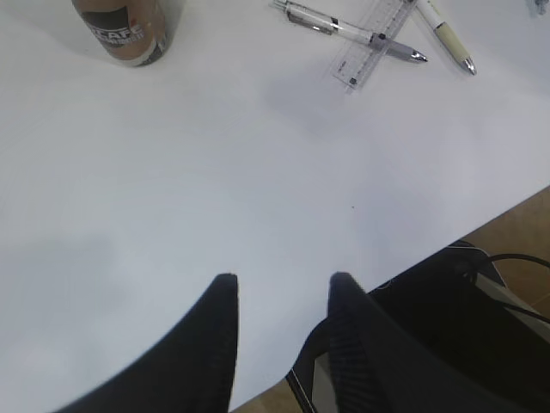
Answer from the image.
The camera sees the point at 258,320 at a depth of 35.8 cm.
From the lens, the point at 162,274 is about 35.9 cm away.
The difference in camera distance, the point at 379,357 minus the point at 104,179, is -29.0 cm.
